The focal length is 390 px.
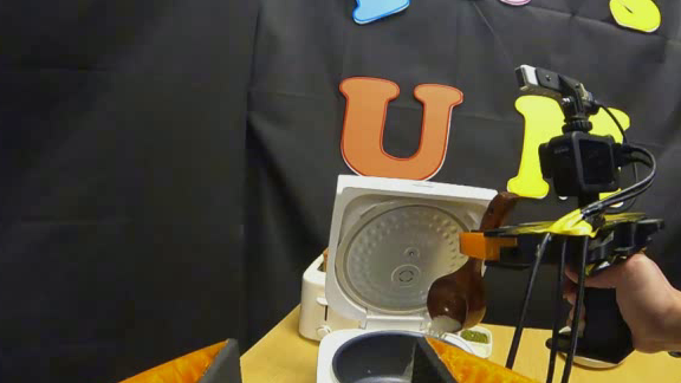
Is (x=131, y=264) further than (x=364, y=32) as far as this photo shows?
No

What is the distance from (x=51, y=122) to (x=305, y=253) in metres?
0.730

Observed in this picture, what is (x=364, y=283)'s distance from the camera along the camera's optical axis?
0.508 m

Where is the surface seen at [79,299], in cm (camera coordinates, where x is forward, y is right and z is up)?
(63.4, -55.7, -26.7)

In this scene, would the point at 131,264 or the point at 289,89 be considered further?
the point at 289,89

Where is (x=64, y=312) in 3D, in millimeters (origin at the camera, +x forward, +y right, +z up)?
(602, -585, -296)

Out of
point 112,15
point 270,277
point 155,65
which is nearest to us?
point 112,15

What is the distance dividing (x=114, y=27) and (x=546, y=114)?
1.034 m

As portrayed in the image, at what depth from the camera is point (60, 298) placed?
59.8cm

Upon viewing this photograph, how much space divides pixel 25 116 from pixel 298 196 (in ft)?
2.291

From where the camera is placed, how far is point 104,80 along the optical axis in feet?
2.039

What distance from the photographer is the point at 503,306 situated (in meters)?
0.872

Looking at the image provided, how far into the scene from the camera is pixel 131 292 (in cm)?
74.1

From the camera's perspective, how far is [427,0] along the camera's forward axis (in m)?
0.885

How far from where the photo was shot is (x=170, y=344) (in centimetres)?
83.5

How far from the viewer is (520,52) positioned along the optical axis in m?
0.844

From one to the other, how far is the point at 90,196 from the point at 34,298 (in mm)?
279

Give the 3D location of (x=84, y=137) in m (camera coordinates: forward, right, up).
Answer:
(0.615, -0.508, 0.118)

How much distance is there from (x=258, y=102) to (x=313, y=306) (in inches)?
24.62

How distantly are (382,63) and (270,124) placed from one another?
0.352 meters

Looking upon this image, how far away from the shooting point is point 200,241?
889 mm

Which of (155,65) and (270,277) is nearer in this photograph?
(155,65)

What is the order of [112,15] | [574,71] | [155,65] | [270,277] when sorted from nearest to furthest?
1. [112,15]
2. [155,65]
3. [574,71]
4. [270,277]
